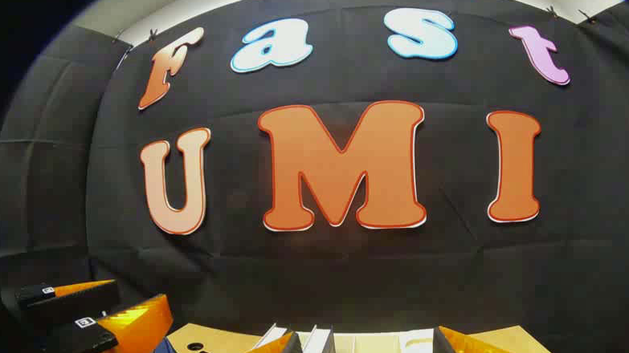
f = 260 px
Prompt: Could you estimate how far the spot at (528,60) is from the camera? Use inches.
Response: Maybe 17.8 in.

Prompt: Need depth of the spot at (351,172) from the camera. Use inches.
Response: About 20.3 in from the camera.

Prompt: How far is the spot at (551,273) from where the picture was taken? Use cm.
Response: Around 39.9 cm.

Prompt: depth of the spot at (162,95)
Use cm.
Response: Estimated at 66.8 cm.

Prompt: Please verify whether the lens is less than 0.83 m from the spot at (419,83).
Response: Yes

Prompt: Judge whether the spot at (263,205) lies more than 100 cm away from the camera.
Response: No

